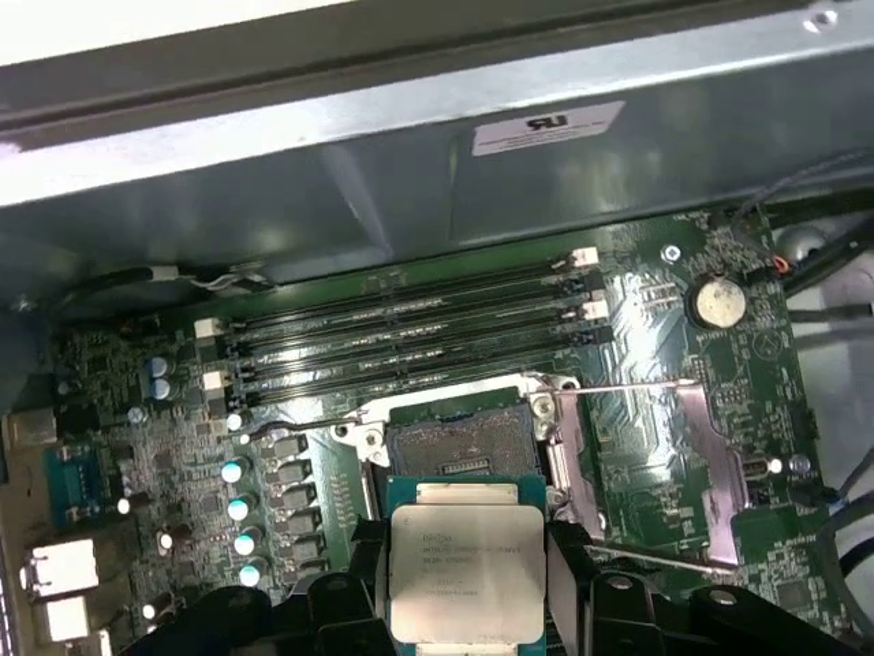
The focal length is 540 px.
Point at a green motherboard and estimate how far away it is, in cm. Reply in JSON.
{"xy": [645, 335], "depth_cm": 22.4}
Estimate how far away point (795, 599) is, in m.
0.220
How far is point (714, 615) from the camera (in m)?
0.101
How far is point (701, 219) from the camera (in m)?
0.225
